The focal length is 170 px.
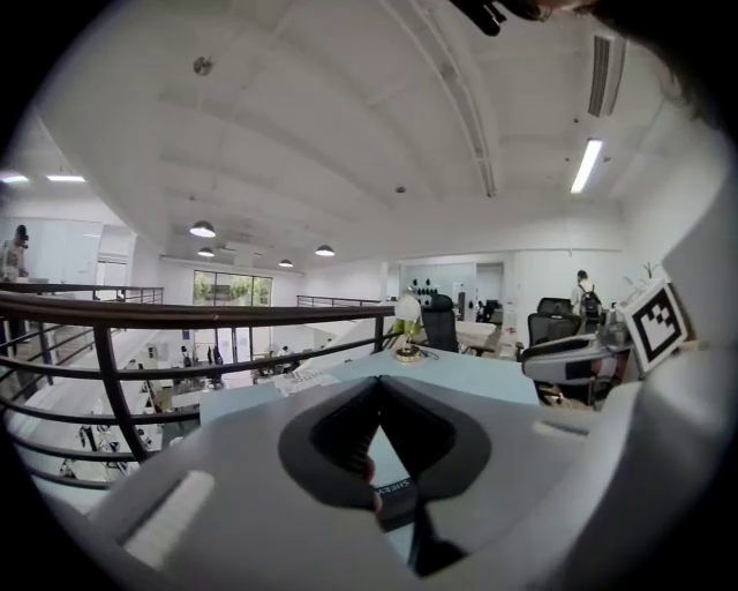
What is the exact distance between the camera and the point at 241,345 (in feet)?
17.875

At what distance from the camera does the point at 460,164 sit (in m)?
2.564

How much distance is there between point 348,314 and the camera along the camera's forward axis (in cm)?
94.0

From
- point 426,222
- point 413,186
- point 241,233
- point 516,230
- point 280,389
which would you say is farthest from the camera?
point 241,233

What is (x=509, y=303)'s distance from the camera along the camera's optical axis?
3.731 m

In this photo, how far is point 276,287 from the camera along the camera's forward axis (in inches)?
221.79

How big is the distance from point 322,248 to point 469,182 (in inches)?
153.74

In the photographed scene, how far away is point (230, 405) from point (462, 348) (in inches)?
79.24

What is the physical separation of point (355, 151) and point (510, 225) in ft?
10.934

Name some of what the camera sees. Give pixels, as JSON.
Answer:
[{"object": "case", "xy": [399, 489]}]

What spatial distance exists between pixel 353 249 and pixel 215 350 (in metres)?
5.847

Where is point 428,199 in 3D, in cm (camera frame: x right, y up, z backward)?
(138.9, 230.7, -390.5)

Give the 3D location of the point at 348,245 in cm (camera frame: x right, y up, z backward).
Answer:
(-76.2, 149.6, -543.1)

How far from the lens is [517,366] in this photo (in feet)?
2.320

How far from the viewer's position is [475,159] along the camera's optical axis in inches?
85.45

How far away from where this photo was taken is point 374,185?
3.521m

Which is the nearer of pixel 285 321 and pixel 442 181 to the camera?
pixel 285 321

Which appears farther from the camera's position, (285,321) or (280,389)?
(285,321)
